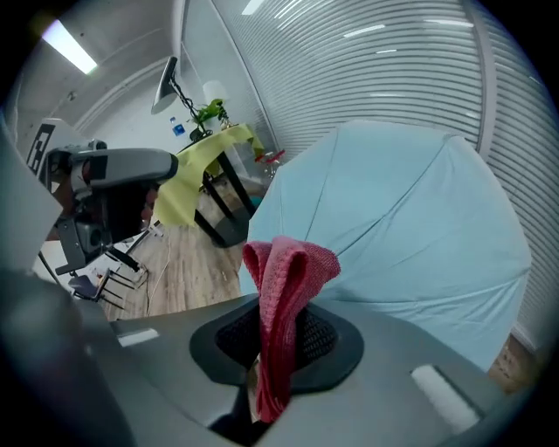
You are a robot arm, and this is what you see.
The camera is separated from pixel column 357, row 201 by 19 cm.
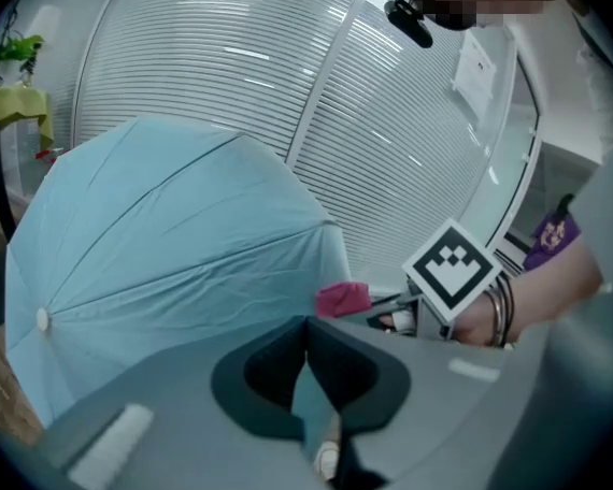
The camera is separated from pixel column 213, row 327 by 13 cm.
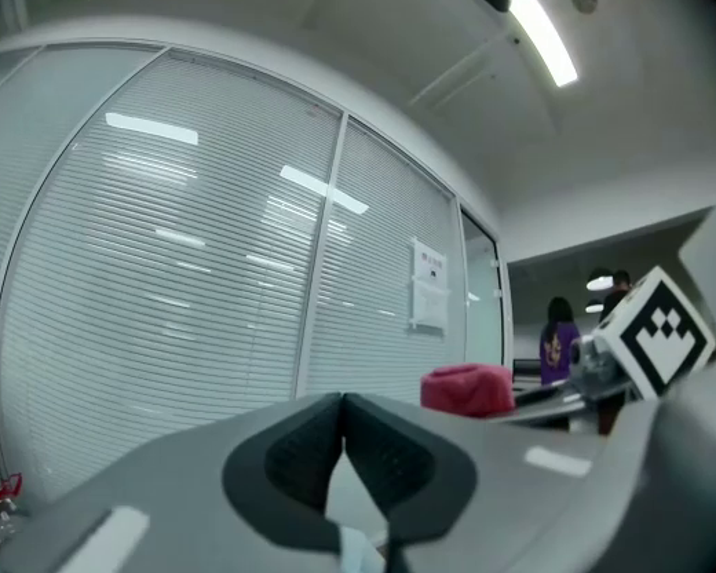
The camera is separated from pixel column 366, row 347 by 97 cm.
